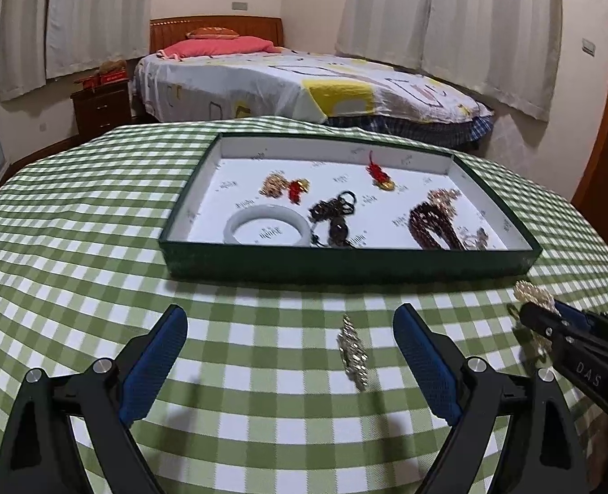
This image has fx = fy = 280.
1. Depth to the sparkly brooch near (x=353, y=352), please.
15.0 cm
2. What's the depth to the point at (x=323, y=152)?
33.8 cm
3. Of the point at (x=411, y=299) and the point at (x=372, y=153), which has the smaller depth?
the point at (x=411, y=299)
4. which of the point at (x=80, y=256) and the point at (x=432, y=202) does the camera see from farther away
the point at (x=432, y=202)
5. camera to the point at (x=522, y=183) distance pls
42.8 cm
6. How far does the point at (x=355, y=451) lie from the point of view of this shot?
11.0 cm
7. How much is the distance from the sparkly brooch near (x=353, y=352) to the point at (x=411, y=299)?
6.8 cm
